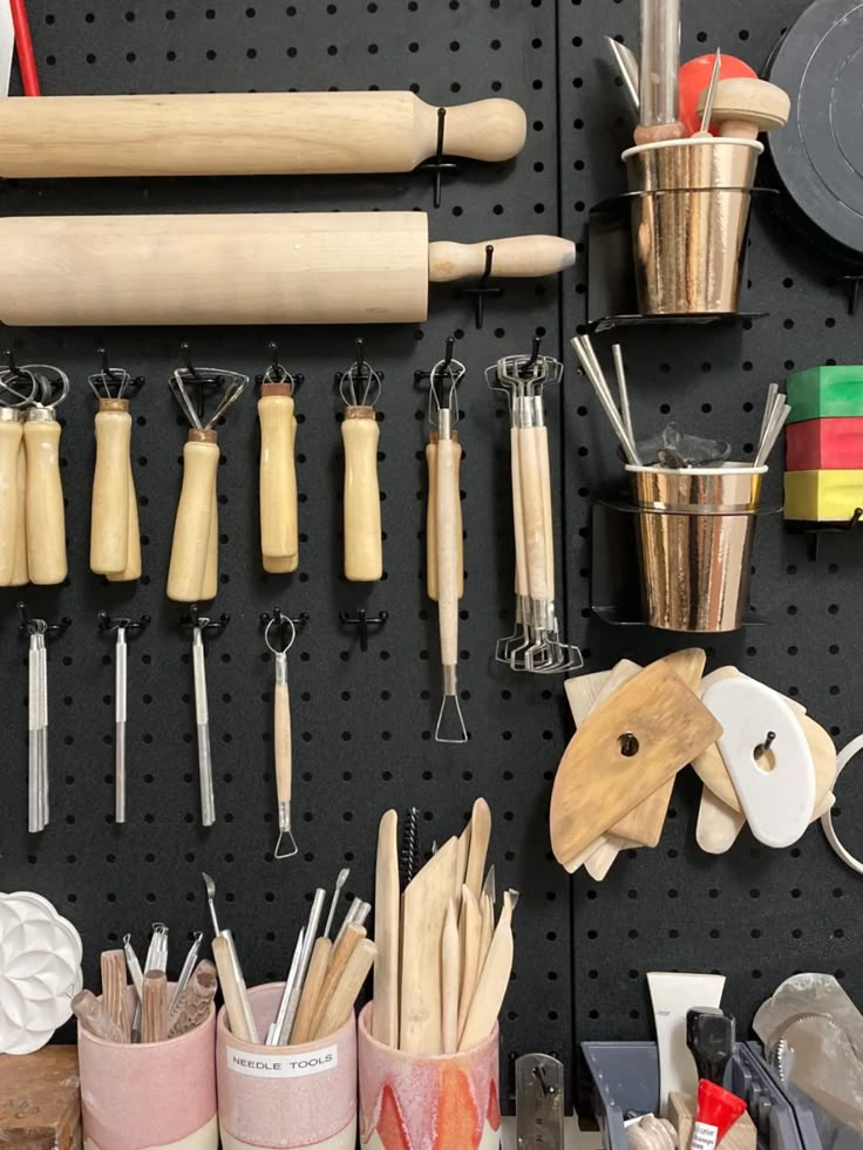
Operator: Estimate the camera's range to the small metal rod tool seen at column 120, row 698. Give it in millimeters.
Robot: Somewhere near 887 mm.
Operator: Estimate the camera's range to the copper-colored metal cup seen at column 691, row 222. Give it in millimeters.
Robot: Somewhere near 804 mm.
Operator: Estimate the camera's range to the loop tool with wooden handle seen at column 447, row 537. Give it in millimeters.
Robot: Somewhere near 842 mm.
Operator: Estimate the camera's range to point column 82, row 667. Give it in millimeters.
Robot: Somewhere near 904 mm.
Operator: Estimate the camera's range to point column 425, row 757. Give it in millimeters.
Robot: Somewhere near 903 mm.
